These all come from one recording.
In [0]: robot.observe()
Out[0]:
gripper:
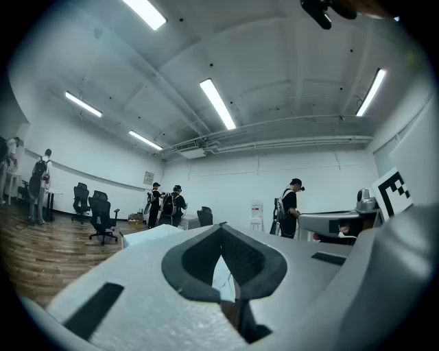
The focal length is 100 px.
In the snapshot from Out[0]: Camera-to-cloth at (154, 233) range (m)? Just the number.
1.00
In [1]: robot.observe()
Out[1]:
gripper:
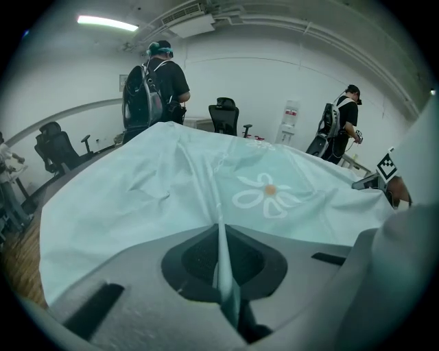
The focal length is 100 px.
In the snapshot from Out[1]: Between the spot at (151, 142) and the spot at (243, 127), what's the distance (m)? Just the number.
2.12
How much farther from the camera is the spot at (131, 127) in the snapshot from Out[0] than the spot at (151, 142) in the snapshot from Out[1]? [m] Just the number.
2.24
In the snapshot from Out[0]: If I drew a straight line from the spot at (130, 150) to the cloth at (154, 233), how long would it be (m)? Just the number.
3.92
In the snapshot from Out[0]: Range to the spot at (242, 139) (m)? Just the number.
3.22
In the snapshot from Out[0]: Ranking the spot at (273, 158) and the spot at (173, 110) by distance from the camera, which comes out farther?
spot at (273, 158)
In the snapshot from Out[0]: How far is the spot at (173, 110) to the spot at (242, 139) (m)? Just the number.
2.20
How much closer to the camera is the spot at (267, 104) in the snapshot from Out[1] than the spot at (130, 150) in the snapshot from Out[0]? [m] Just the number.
1.55
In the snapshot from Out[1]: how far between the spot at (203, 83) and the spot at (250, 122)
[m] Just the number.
1.43
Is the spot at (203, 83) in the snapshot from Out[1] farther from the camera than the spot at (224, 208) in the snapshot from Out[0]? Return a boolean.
False
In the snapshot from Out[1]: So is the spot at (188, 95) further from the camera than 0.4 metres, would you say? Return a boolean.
True
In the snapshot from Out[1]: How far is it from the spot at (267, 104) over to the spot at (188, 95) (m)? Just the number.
1.70
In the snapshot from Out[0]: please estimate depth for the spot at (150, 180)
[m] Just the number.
4.17
